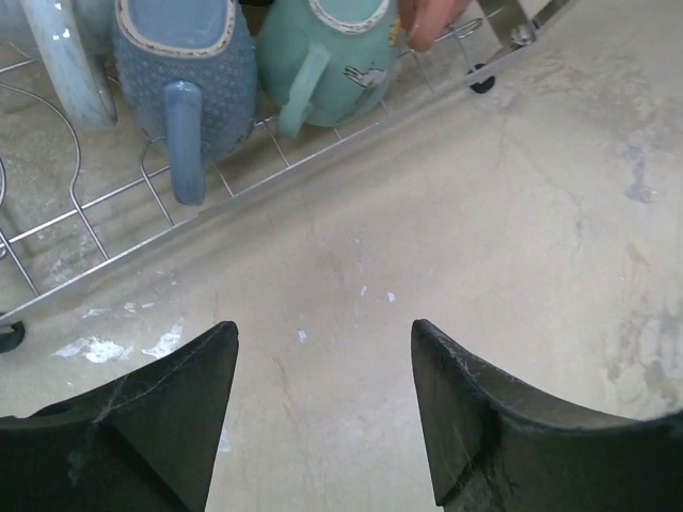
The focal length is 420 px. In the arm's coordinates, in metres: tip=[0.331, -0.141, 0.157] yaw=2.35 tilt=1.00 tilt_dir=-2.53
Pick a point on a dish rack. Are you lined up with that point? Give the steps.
Dish rack: at (515, 31)
Where the gripper would land if it went straight down: (279, 325)
Gap right in the picture ≈ 0.146 m
Gap up in the picture ≈ 0.197 m
Picture right, in the arm's axes = (cos(yaw), sin(yaw)) = (cos(2.35), sin(2.35)) = (-0.703, 0.711)
Picture up, in the arm's axes = (-sin(yaw), cos(yaw)) = (-0.711, -0.703)
Move = gap right * picture right + gap up * picture up = 0.146 * (-0.703, 0.711) + 0.197 * (-0.711, -0.703) = (-0.243, -0.035) m
New position = tip + move = (0.331, -0.141) + (-0.243, -0.035) = (0.088, -0.176) m
Distance to move = sqrt((-0.243)^2 + (-0.035)^2) = 0.246 m
Lined up (within 0.02 m)? 0.246 >= 0.02, so no
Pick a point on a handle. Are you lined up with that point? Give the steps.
Handle: at (295, 112)
Where the gripper would land if it went straight down: (279, 325)
Gap right in the picture ≈ -0.005 m, ignoring height (the point only appears right of the landing spot because of the viewpoint)
Gap up in the picture ≈ 0.109 m
Picture right, in the arm's axes = (cos(yaw), sin(yaw)) = (cos(2.35), sin(2.35)) = (-0.703, 0.711)
Picture up, in the arm's axes = (-sin(yaw), cos(yaw)) = (-0.711, -0.703)
Move = gap right * picture right + gap up * picture up = -0.005 * (-0.703, 0.711) + 0.109 * (-0.711, -0.703) = (-0.074, -0.080) m
New position = tip + move = (0.331, -0.141) + (-0.074, -0.080) = (0.257, -0.221) m
Distance to move = sqrt((-0.074)^2 + (-0.080)^2) = 0.109 m
Lined up (within 0.02 m)? 0.109 >= 0.02, so no
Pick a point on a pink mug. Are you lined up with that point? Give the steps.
Pink mug: at (425, 18)
Where the gripper would land if it went straight down: (279, 325)
Gap right in the picture ≈ 0.065 m
Gap up in the picture ≈ 0.169 m
Picture right, in the arm's axes = (cos(yaw), sin(yaw)) = (cos(2.35), sin(2.35)) = (-0.703, 0.711)
Picture up, in the arm's axes = (-sin(yaw), cos(yaw)) = (-0.711, -0.703)
Move = gap right * picture right + gap up * picture up = 0.065 * (-0.703, 0.711) + 0.169 * (-0.711, -0.703) = (-0.166, -0.073) m
New position = tip + move = (0.331, -0.141) + (-0.166, -0.073) = (0.165, -0.214) m
Distance to move = sqrt((-0.166)^2 + (-0.073)^2) = 0.181 m
Lined up (within 0.02 m)? 0.181 >= 0.02, so no
